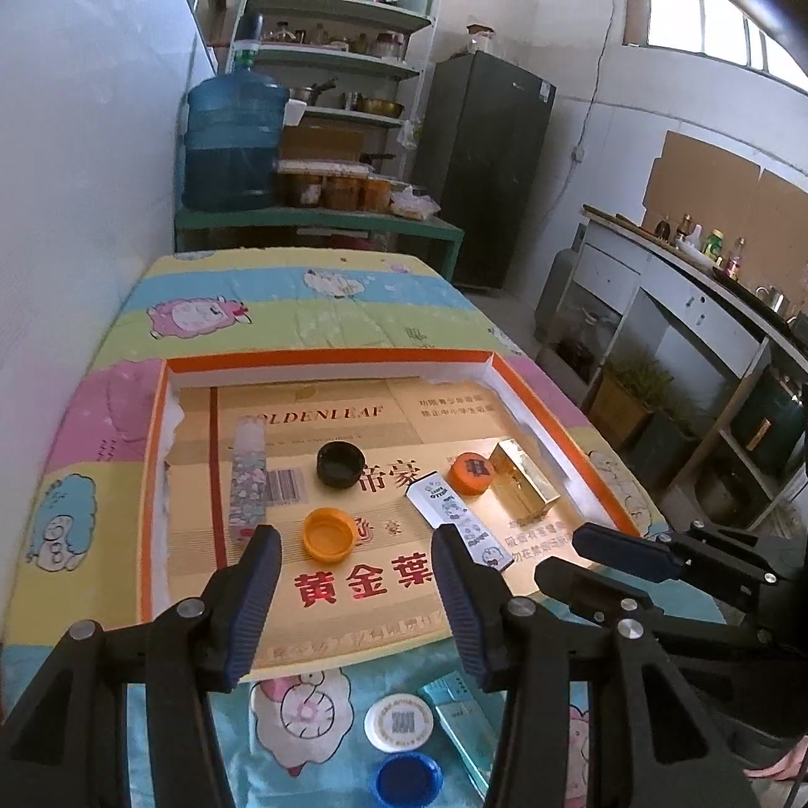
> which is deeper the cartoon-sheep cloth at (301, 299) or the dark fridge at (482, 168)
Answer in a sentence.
I think the dark fridge.
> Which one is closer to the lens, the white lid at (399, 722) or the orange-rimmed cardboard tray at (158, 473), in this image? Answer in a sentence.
The white lid is in front.
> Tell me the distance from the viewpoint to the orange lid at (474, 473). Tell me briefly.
249 mm from the camera.
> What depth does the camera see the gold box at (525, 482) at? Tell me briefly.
About 251 mm from the camera.
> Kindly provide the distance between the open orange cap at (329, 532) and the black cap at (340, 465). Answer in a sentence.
The distance is about 49 mm.
